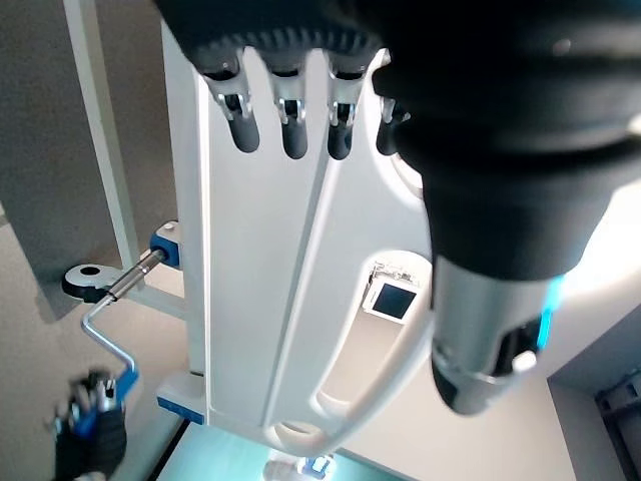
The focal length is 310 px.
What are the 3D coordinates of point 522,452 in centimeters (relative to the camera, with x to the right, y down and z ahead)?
(113.6, 113.3, 180.9)

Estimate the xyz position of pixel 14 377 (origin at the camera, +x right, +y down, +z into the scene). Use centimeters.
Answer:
(-65.2, 25.0, 64.2)

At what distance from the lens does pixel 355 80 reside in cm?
13.2

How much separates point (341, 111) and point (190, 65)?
0.17 metres

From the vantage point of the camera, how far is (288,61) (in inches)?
4.34

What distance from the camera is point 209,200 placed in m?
0.32

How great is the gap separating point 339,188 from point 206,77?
0.16 meters

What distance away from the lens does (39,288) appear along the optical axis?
63.0 centimetres

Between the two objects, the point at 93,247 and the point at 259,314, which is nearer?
the point at 259,314

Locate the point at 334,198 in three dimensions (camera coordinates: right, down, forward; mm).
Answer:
(6, -52, 272)

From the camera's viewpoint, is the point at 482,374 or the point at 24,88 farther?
the point at 24,88

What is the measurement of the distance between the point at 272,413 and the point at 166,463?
142.0 cm

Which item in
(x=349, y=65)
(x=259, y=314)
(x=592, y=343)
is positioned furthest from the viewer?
(x=592, y=343)

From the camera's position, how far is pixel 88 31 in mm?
395

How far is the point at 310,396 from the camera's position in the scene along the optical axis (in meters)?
0.44

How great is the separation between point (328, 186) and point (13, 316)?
71.6 cm

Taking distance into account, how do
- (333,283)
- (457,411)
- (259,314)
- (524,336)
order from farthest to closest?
1. (259,314)
2. (333,283)
3. (457,411)
4. (524,336)

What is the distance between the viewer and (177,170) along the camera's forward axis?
0.32m

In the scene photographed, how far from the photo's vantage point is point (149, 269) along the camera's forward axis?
1.403 ft

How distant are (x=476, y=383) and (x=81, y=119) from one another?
0.78 meters

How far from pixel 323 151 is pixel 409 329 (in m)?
0.20

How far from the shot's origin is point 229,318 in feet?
1.34

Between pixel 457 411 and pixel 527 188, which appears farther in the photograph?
pixel 457 411
